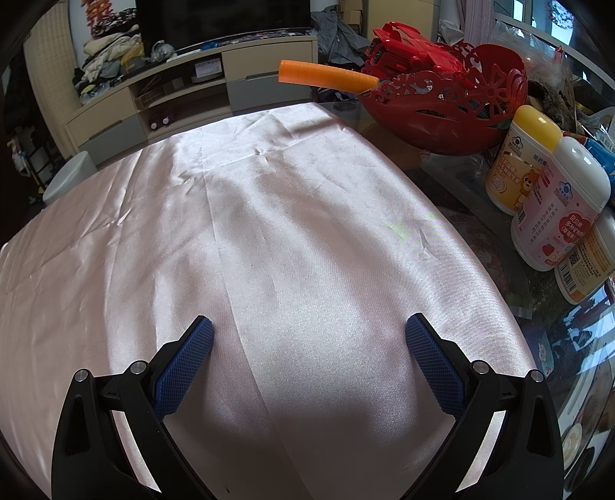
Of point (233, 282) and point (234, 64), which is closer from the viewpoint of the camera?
point (233, 282)

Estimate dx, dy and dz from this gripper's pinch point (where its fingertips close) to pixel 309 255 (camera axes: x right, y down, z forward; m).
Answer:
(0.001, -0.036, 0.001)

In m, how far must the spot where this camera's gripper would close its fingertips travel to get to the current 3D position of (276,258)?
0.04

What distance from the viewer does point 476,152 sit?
0.567 ft

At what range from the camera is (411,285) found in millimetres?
115

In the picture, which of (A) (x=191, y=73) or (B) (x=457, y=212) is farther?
(A) (x=191, y=73)

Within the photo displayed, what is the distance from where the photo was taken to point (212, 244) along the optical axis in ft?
0.45

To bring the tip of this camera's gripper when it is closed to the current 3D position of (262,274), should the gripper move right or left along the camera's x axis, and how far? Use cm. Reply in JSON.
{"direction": "left", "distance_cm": 2.5}

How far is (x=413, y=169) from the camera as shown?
18.8 cm

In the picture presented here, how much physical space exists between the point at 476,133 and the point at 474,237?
0.10 meters

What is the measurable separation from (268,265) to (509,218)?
20.2 cm

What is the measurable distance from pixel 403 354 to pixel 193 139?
28.6cm

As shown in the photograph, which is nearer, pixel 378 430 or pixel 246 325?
pixel 378 430

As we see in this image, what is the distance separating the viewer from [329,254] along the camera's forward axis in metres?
0.13

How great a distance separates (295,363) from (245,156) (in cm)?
17.4

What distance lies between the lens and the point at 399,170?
15.9cm

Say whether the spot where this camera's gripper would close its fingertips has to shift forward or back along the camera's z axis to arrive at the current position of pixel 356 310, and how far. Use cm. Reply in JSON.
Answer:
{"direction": "back", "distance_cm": 1.9}

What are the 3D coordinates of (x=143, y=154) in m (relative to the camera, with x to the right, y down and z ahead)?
(-0.206, -0.125, 0.228)

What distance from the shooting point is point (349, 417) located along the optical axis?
0.08 meters

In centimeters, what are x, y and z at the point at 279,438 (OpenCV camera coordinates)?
(-1.2, 7.8, 7.7)

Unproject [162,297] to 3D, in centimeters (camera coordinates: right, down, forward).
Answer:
(-8.4, 2.5, 11.8)

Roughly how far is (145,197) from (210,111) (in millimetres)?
1227

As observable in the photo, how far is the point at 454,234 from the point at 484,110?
13.3 cm

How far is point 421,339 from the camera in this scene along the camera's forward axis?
8.6cm

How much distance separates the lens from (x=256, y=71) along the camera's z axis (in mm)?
915

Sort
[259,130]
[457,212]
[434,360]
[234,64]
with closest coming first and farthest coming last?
[434,360] → [457,212] → [259,130] → [234,64]

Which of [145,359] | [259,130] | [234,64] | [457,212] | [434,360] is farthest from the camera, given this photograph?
[234,64]
